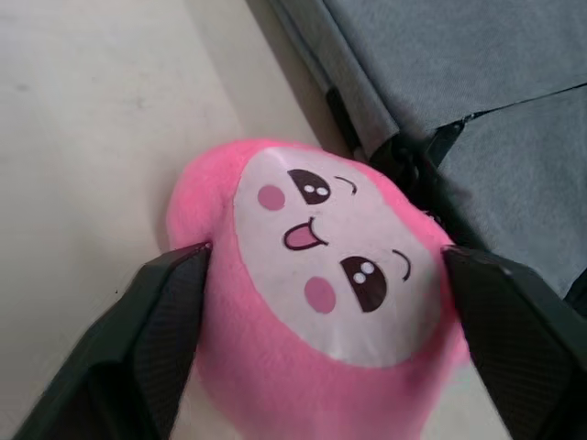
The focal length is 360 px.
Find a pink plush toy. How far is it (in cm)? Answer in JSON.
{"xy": [321, 302], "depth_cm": 8.6}
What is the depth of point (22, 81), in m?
0.113
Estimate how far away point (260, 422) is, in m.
0.082
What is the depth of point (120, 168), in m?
0.118
